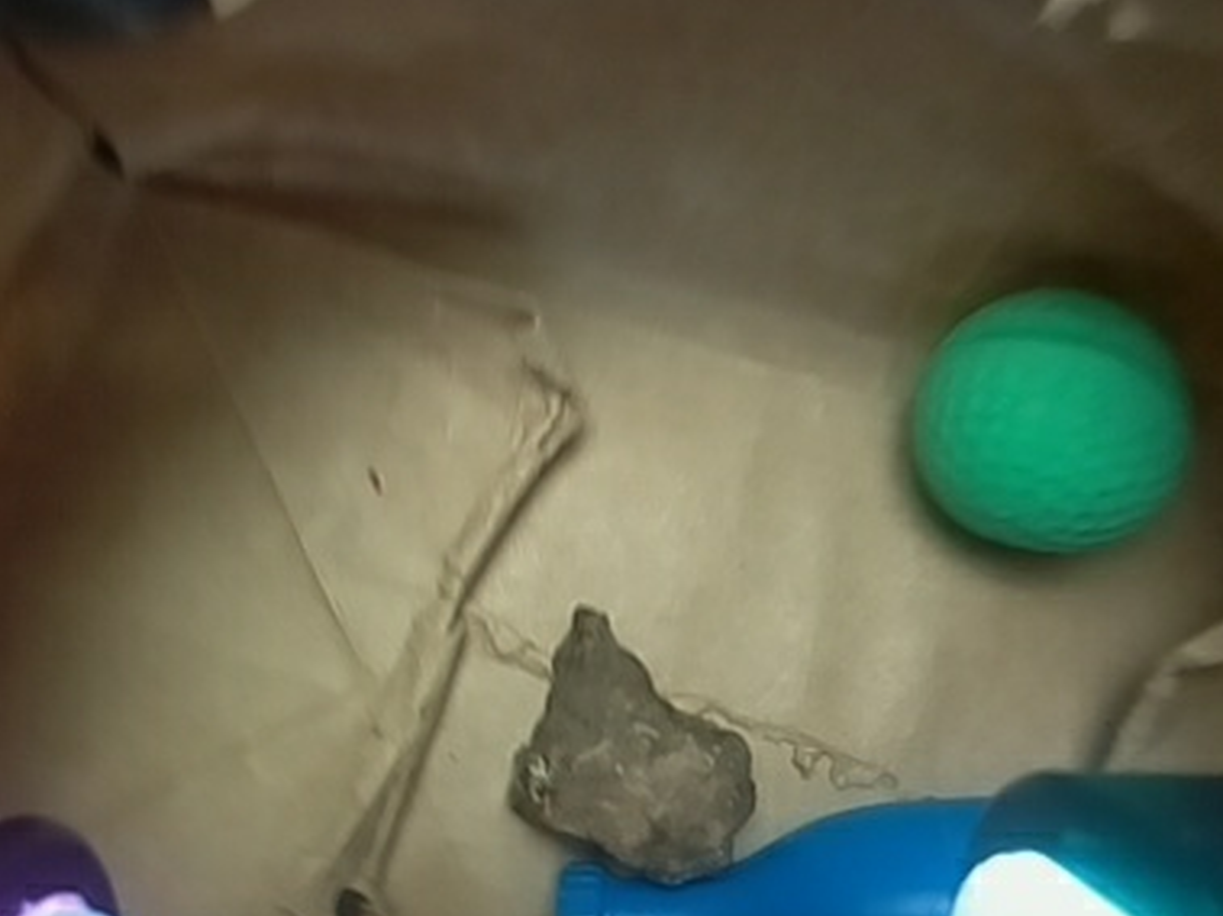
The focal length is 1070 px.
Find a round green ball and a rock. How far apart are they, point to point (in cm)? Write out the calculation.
Round green ball: at (1053, 424), depth ≈ 15.0 cm
Rock: at (624, 772), depth ≈ 14.8 cm
Offset in the image plane ≈ 7.9 cm
Depth offset = 15.0 − 14.8 = 0.2 cm
Distance = √(offset in the image plane² + depth offset²) = √(7.9² + 0.2²) = 7.9 cm
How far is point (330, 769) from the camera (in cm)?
17.7
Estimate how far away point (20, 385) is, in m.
0.19
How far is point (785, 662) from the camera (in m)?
0.18
